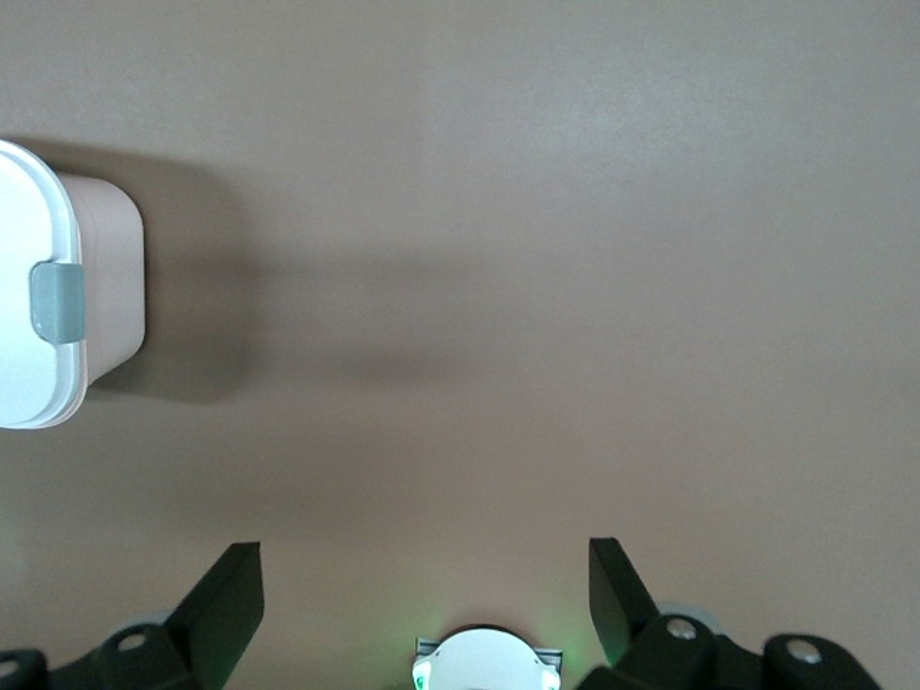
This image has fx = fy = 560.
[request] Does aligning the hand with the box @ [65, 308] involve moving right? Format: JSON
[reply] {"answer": false}
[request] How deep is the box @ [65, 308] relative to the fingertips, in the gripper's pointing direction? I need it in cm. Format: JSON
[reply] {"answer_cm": 28.7}
